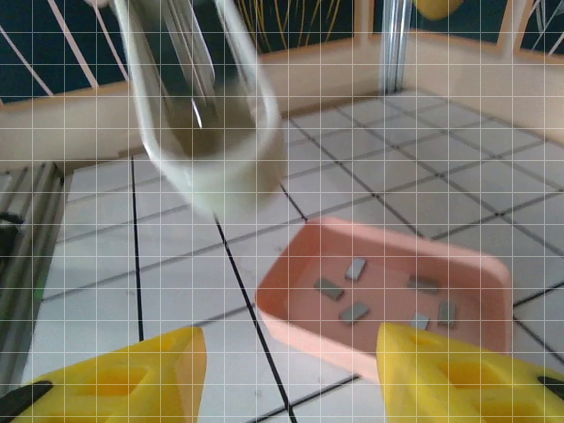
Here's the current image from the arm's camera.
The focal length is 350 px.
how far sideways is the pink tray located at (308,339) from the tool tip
Right by 2 cm
